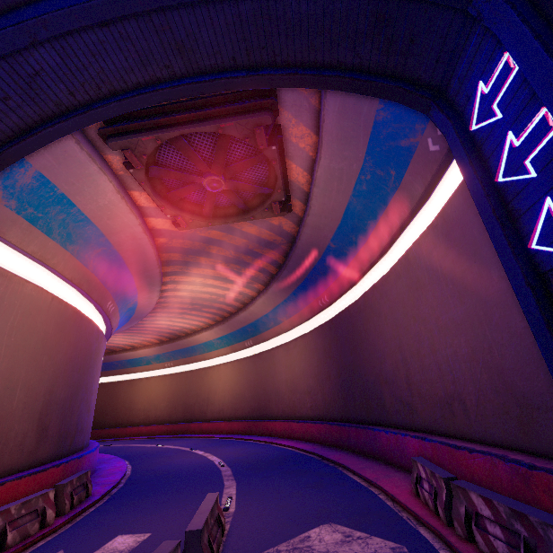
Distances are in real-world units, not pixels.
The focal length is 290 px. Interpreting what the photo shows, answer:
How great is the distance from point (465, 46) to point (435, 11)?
91 cm

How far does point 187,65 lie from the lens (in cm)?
794

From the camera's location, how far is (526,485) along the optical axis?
569 cm

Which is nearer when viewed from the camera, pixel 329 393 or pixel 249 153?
pixel 249 153

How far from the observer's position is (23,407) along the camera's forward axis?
10.3 m

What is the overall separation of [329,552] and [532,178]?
8.04 meters

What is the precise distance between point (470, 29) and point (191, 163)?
8970 mm

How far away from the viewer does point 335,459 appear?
14019 mm

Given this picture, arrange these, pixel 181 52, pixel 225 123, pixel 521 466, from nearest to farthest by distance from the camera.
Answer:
1. pixel 521 466
2. pixel 181 52
3. pixel 225 123

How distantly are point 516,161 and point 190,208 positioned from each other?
11768mm

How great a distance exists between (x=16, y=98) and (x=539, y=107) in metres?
11.6

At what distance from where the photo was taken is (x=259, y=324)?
2881 centimetres

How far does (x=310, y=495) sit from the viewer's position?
953cm

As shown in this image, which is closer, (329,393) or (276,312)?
(329,393)

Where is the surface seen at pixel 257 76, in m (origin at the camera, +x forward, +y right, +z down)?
(7.91, -0.54, -5.57)

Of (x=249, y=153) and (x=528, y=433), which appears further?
(x=249, y=153)

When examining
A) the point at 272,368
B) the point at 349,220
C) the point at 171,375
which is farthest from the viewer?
the point at 171,375

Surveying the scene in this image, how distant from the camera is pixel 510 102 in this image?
4941 mm

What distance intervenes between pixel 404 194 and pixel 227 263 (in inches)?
525

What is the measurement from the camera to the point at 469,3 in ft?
16.4

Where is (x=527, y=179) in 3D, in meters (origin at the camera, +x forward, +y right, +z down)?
(4.80, 4.24, -1.63)

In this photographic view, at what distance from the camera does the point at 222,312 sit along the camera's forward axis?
30227mm

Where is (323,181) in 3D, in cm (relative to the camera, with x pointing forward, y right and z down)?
(1167, 193, -388)
